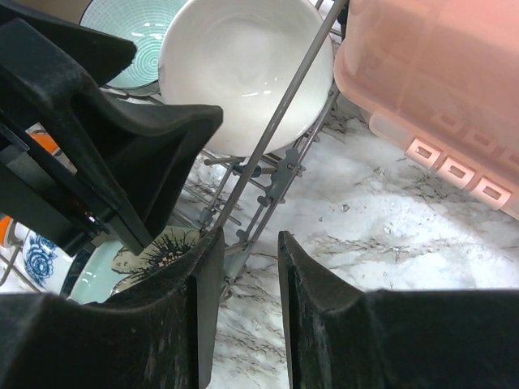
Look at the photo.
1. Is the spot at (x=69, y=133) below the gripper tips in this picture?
no
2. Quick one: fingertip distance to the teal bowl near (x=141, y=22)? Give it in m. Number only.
0.276
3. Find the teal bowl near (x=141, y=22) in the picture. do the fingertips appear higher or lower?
lower
